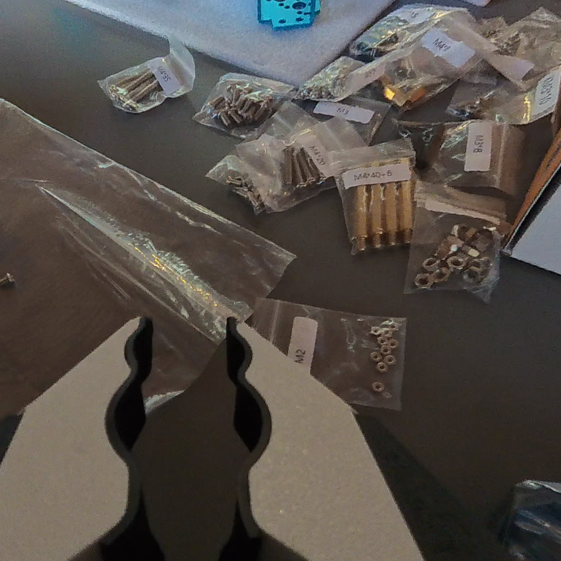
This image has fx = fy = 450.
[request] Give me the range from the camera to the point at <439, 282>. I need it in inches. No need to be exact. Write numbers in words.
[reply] Eight inches
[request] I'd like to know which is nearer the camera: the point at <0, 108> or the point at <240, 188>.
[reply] The point at <240, 188>
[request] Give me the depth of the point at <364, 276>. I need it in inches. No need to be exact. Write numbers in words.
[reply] Eight inches
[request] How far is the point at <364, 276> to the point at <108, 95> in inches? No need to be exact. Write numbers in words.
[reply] Seven inches
